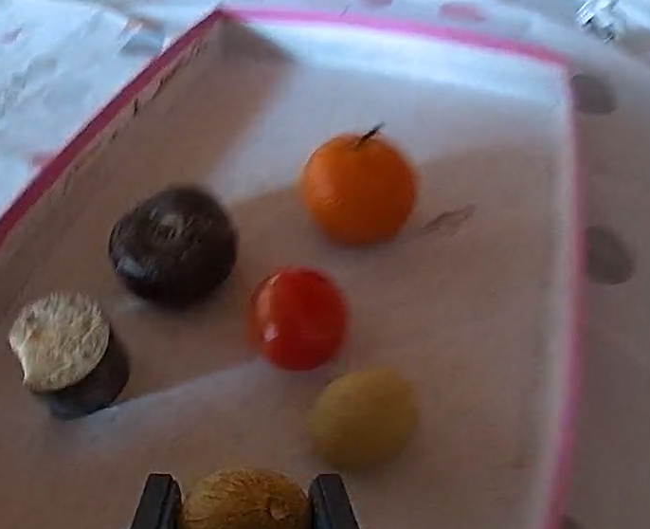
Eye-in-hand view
1. Would you say the spot at pixel (83, 215) or the spot at pixel (357, 367) is farther from the camera?
The spot at pixel (83, 215)
2. How far back from the lens is the spot at pixel (614, 495)?
6 inches
3. Which object, the spot at pixel (530, 73) or the spot at pixel (634, 439), has more distance to the camera?
The spot at pixel (530, 73)
4. Please estimate how far the spot at pixel (530, 73) lies from the spot at pixel (634, 439).
7 inches
5. i need the depth for the spot at pixel (32, 322)
6 inches
